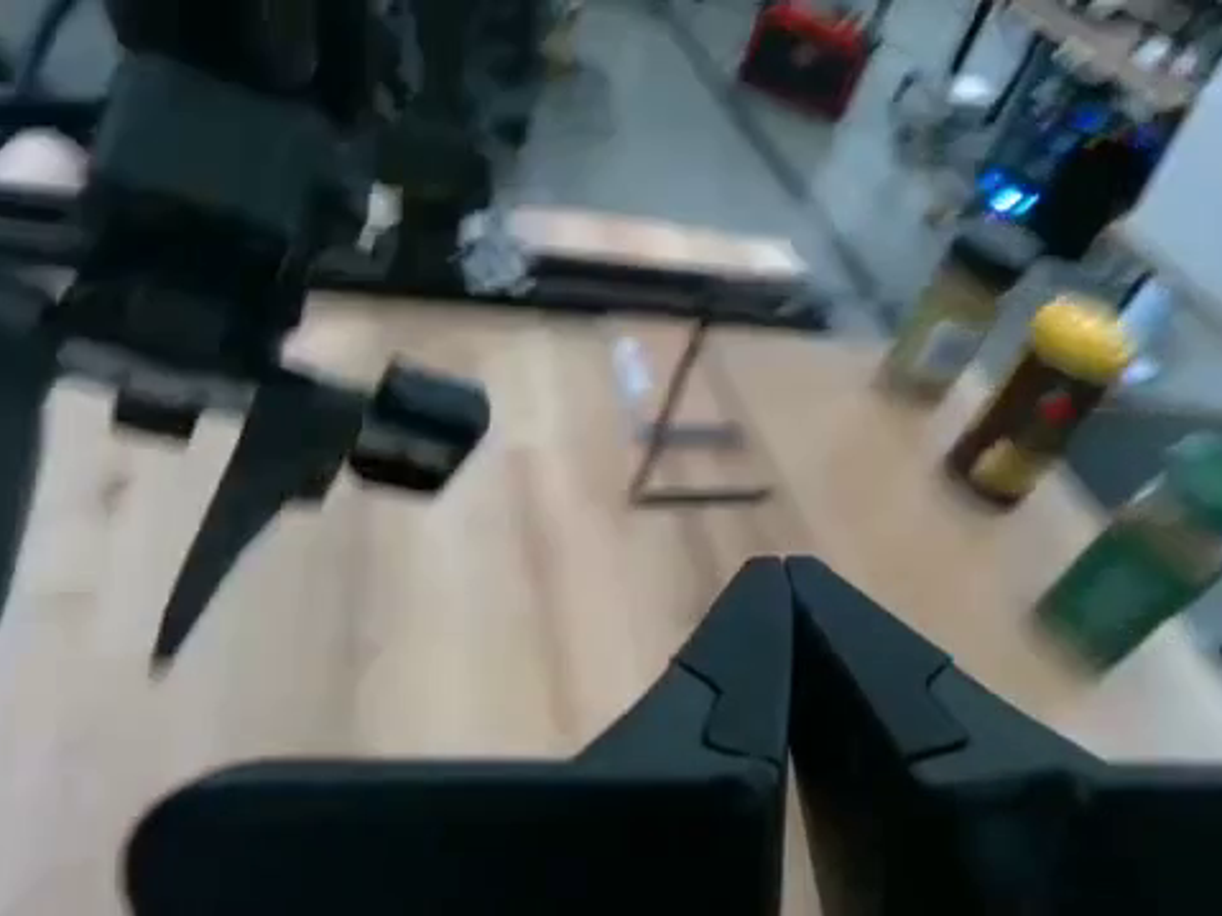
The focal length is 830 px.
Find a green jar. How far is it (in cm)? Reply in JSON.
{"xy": [1205, 509], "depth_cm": 32.7}
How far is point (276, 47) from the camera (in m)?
0.241
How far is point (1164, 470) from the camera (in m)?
0.335
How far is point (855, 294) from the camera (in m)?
2.760
